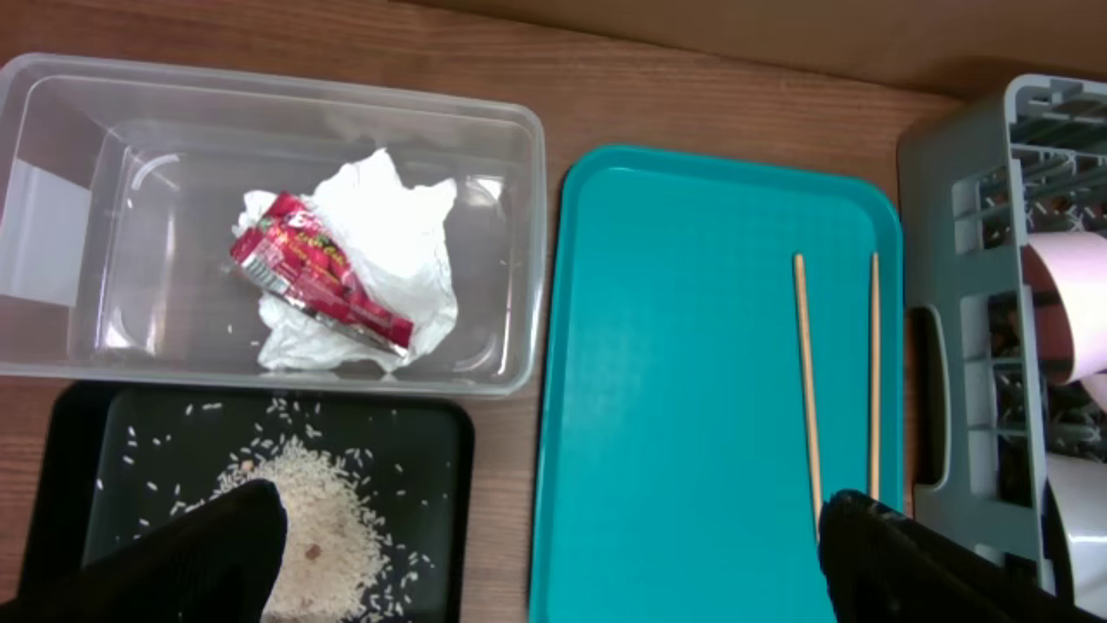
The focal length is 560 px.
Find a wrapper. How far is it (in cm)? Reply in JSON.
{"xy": [313, 279], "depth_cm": 38.0}
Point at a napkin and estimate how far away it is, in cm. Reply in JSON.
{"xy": [390, 215], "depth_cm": 42.0}
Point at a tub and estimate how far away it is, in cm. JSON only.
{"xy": [121, 260], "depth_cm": 40.3}
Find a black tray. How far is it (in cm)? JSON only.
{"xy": [104, 452], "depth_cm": 39.0}
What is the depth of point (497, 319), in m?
0.442
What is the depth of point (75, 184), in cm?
37.0
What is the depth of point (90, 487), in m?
0.383
